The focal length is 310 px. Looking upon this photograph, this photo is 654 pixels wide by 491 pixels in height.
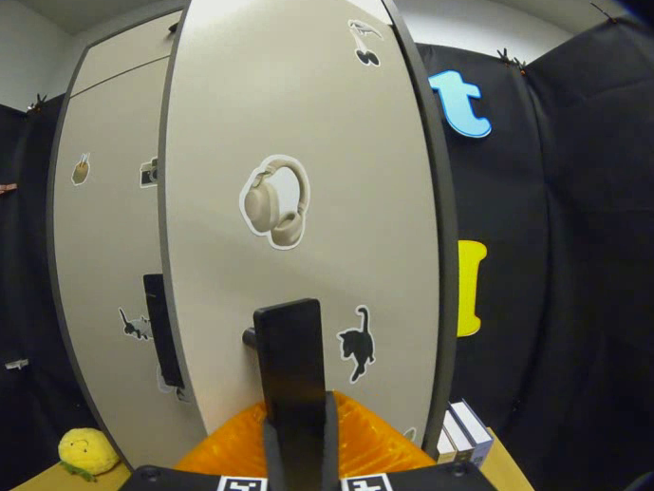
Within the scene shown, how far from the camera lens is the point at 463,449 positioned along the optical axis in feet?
0.765

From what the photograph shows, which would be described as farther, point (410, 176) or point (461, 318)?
point (461, 318)

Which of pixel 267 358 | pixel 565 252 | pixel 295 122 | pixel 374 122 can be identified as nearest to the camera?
pixel 267 358

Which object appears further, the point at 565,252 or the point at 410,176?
the point at 565,252

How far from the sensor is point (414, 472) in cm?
6.1

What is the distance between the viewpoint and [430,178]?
190 mm

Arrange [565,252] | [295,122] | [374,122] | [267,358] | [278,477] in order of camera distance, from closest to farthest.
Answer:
1. [278,477]
2. [267,358]
3. [295,122]
4. [374,122]
5. [565,252]

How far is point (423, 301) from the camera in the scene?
0.598 feet

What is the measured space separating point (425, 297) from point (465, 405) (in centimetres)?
27.7

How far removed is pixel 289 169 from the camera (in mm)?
129

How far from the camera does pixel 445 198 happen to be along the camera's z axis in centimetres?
18.9

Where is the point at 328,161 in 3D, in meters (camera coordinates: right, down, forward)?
(0.001, -0.046, 0.142)

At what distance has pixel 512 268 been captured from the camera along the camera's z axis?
532 millimetres

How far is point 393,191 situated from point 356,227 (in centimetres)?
3.8

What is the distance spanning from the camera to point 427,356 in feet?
0.610

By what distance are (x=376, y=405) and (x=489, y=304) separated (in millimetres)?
477

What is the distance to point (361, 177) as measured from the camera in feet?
0.506

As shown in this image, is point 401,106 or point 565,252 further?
point 565,252

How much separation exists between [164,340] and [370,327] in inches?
5.31

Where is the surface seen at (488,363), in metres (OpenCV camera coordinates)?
(0.347, 0.274, 0.537)

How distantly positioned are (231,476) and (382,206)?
154 millimetres

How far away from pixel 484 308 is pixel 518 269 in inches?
4.56

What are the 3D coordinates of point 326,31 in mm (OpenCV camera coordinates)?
(3, -153, 148)
